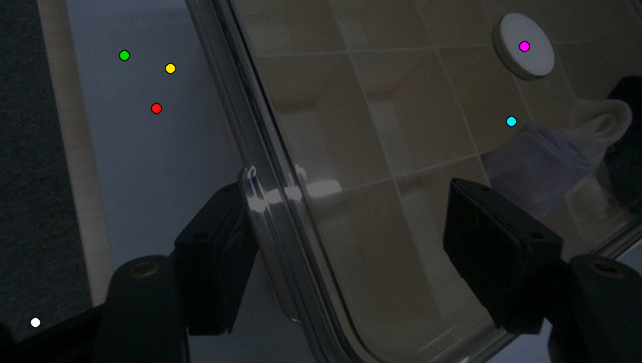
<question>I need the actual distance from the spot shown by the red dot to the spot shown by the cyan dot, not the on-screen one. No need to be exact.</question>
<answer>21 centimeters</answer>
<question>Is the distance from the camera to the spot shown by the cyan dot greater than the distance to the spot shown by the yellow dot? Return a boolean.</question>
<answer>True</answer>
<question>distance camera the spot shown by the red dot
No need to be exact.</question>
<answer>16 centimeters</answer>
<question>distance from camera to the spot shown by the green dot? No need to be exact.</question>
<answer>16 centimeters</answer>
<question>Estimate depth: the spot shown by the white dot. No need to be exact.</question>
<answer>63 centimeters</answer>
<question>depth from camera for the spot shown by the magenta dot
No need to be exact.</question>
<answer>16 centimeters</answer>
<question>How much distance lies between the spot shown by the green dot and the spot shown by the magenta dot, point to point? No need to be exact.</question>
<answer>20 centimeters</answer>
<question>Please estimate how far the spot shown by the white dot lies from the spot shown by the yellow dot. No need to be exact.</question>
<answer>74 centimeters</answer>
